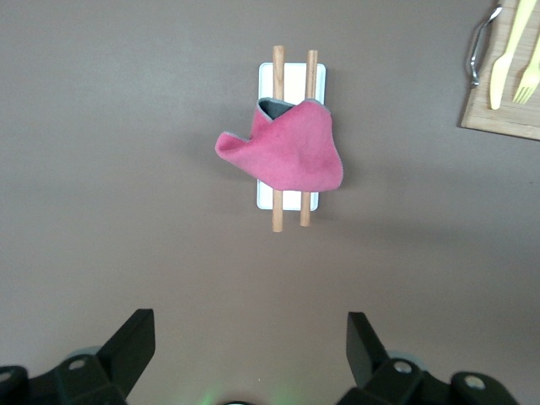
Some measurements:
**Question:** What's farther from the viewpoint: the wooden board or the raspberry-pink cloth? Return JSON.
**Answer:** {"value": "wooden board"}

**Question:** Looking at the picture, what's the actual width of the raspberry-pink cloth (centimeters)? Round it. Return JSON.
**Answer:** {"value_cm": 11}

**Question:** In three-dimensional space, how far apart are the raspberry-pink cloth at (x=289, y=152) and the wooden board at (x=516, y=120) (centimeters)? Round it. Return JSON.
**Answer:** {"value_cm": 39}

